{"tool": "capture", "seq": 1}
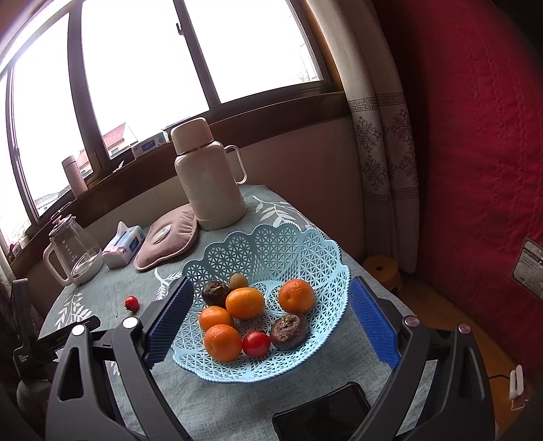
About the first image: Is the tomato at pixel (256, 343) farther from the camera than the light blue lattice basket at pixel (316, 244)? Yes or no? No.
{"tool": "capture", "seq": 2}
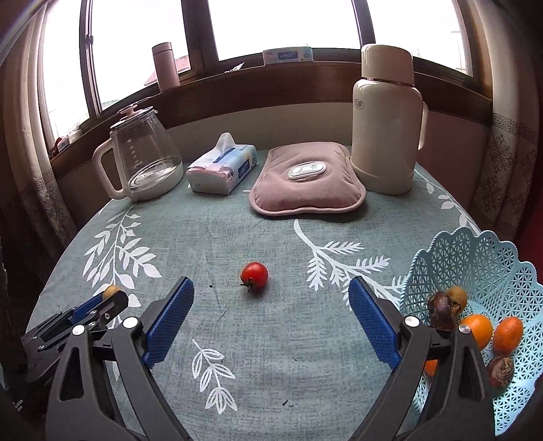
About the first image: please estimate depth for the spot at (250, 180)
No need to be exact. The camera's distance to the spot at (250, 180) comes out to 0.74 m.
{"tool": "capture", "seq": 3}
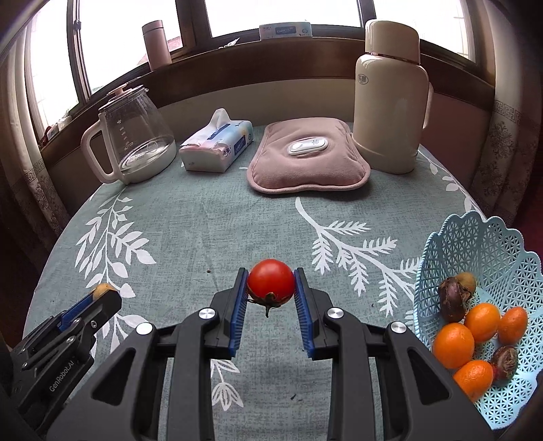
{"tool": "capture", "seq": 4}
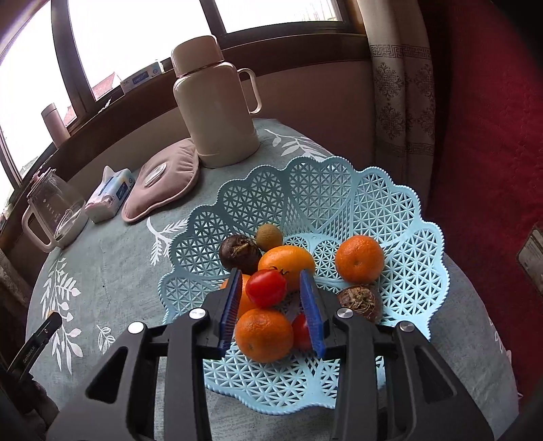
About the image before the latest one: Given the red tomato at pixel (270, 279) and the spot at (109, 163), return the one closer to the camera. Weighing the red tomato at pixel (270, 279) against the spot at (109, 163) for camera distance, the nearer is the red tomato at pixel (270, 279).
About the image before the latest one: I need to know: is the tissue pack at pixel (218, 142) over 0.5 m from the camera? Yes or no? No.
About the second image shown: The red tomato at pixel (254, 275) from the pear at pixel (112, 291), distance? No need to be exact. A straight line from the red tomato at pixel (254, 275) to the pear at pixel (112, 291) would be 0.15 m long.
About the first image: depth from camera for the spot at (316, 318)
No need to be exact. The distance between the lens and the spot at (316, 318) is 0.20 m.
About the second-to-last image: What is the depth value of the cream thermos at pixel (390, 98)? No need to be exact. The cream thermos at pixel (390, 98) appears at a camera distance of 0.22 m.
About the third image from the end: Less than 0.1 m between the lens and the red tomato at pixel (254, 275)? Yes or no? No.
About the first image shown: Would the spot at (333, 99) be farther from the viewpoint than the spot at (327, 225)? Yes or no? No.
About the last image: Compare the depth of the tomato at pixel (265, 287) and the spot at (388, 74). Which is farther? Looking at the tomato at pixel (265, 287) and the spot at (388, 74), the one further back is the spot at (388, 74).
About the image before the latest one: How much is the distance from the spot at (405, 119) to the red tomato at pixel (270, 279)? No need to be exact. Between the spot at (405, 119) and the red tomato at pixel (270, 279), the distance is 0.30 m.
